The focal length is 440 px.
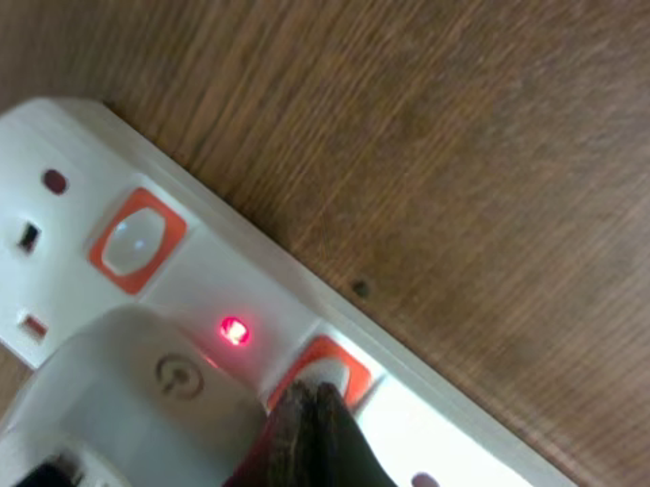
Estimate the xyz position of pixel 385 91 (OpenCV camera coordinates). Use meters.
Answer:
(0.015, -0.037, 0.108)

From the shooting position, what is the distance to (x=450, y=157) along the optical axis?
10.8cm

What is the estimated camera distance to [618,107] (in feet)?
0.319

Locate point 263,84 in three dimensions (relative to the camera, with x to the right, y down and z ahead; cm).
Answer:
(-1.6, -4.2, 11.5)

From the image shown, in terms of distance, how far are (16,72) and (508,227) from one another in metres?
0.150

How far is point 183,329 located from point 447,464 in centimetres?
7.1

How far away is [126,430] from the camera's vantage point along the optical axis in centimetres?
7.6

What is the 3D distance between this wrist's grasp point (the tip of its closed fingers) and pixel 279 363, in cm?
1.4

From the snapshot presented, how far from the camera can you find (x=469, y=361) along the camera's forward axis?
0.119 m

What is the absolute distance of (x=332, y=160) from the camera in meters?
0.115

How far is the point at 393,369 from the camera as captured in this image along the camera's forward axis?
0.106 meters

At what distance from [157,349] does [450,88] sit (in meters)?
0.088

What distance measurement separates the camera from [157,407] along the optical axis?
7.9 centimetres

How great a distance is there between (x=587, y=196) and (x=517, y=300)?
3.0 cm

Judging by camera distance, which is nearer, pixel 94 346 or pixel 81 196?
pixel 94 346

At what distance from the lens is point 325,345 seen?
10.5cm

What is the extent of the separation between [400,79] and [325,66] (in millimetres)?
19

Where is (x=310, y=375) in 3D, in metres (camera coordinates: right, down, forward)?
(-0.003, 0.032, 0.105)

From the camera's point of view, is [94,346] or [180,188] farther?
[180,188]

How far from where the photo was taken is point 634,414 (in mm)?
112

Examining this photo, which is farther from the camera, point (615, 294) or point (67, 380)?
point (615, 294)

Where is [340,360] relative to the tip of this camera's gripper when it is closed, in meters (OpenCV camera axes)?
(0.006, -0.007, 0.010)

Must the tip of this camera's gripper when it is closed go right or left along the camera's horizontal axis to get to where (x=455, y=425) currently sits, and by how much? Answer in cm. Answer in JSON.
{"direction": "right", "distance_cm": 3.3}

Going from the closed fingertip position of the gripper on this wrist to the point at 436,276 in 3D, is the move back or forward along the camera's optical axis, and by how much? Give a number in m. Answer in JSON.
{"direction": "forward", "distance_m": 0.021}

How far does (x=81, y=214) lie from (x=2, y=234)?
1.08 inches
